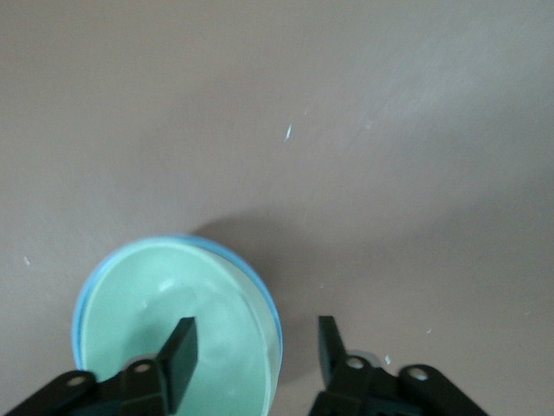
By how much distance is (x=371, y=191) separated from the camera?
24.9 centimetres

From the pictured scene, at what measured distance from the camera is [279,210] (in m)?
0.256

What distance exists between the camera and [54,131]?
27.0 cm

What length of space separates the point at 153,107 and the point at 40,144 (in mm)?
102

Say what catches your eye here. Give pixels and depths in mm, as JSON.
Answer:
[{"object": "blue bowl", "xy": [260, 282], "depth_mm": 224}]

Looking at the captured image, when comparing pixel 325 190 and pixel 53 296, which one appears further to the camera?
pixel 53 296

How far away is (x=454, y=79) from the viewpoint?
24.0 cm

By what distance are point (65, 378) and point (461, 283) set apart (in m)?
0.248

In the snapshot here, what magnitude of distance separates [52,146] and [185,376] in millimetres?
232

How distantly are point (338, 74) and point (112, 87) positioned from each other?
177 millimetres

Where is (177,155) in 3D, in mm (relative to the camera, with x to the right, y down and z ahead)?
(-80, -42, 262)

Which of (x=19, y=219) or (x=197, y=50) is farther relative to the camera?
(x=19, y=219)

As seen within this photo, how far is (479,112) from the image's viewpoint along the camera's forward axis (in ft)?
0.786

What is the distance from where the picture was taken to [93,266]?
27.5 cm

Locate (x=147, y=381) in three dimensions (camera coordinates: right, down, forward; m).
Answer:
(-0.041, 0.054, 0.104)

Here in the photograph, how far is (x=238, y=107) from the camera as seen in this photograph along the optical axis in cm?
25.4

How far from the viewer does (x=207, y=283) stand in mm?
220
